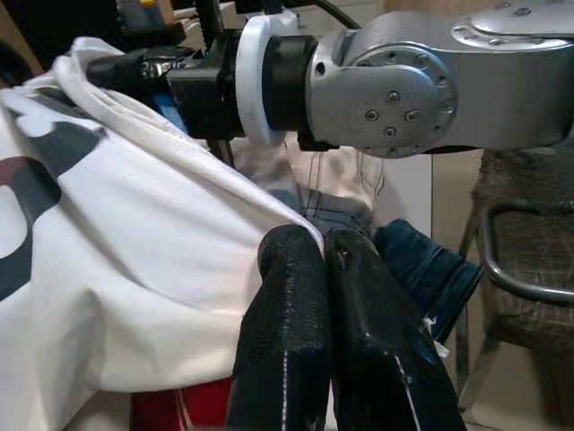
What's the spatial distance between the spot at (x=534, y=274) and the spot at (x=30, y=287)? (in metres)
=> Approximately 0.711 metres
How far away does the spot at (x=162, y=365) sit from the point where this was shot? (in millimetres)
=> Approximately 99 millimetres
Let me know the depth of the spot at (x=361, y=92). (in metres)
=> Approximately 0.153 metres
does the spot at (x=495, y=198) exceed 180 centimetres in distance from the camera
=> No
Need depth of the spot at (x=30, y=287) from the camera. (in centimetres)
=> Approximately 10.5 centimetres
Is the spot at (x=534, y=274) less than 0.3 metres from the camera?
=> No
